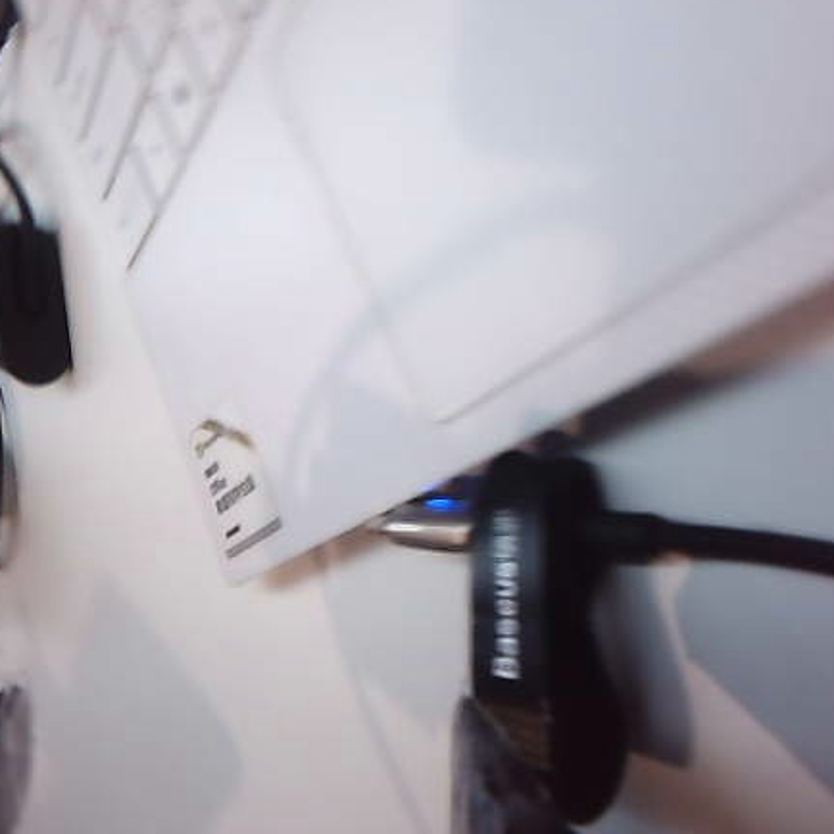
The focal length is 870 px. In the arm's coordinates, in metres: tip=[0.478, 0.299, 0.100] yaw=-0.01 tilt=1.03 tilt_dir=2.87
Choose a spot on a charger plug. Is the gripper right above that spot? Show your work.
Charger plug: at (540, 642)
Going straight down, the gripper lands at: (509, 607)
Gap right in the picture ≈ 0.006 m
Gap up in the picture ≈ -0.002 m
Picture right, in the arm's axes = (cos(yaw), sin(yaw)) = (cos(-0.01), sin(-0.01)) = (1.000, -0.010)
Picture up, in the arm's axes = (-sin(yaw), cos(yaw)) = (0.010, 1.000)
Move = gap right * picture right + gap up * picture up = 0.006 * (1.000, -0.010) + (-0.002) * (0.010, 1.000) = (0.006, -0.002) m
Target = tip + move = (0.478, 0.299) + (0.006, -0.002) = (0.484, 0.297) m
Length of the move = sqrt(0.006^2 + (-0.002)^2) = 0.006 m
Lined up (within 0.02 m)? 0.006 < 0.02, so yes
